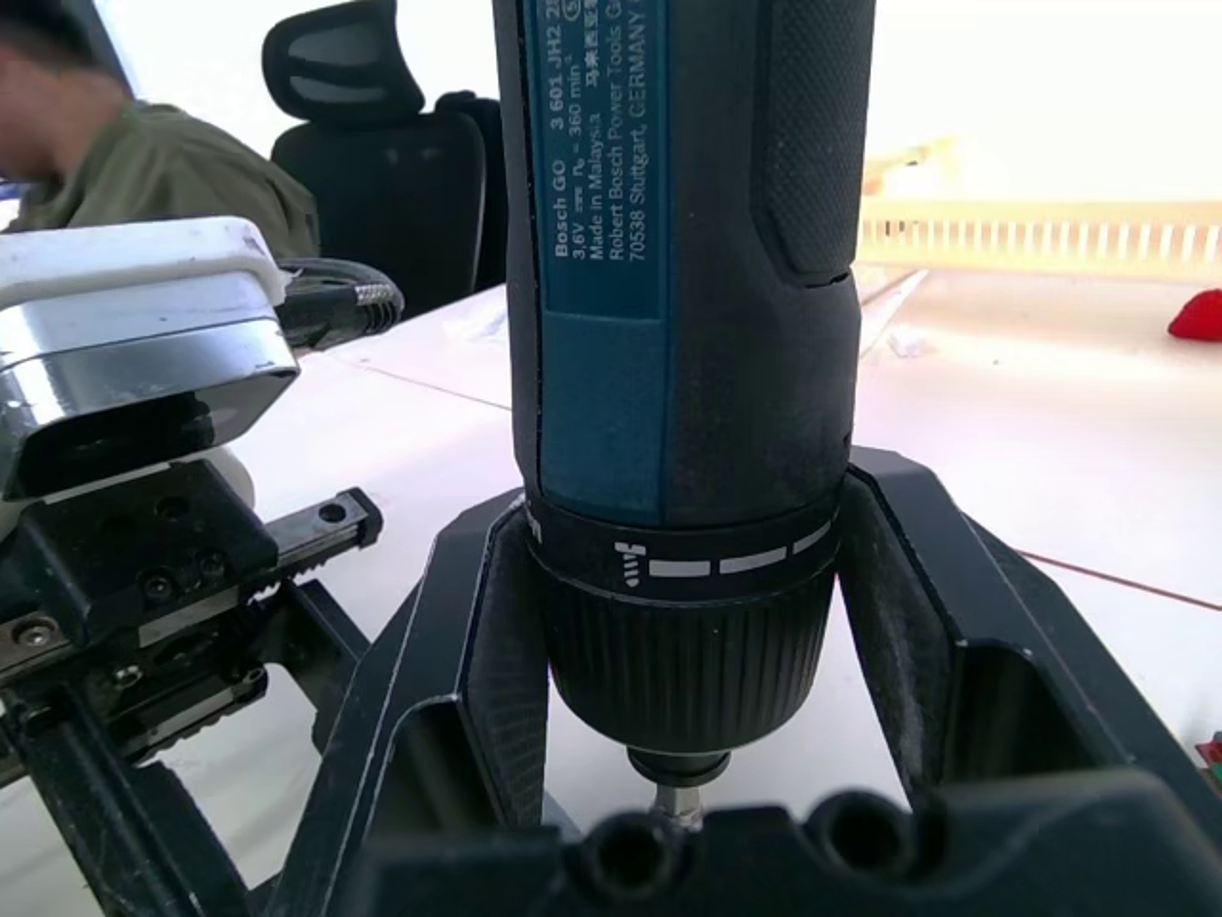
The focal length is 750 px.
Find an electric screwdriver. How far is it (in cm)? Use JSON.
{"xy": [684, 134], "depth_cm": 6.2}
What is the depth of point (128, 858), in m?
0.114
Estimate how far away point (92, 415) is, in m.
0.094
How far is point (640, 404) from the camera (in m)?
0.070
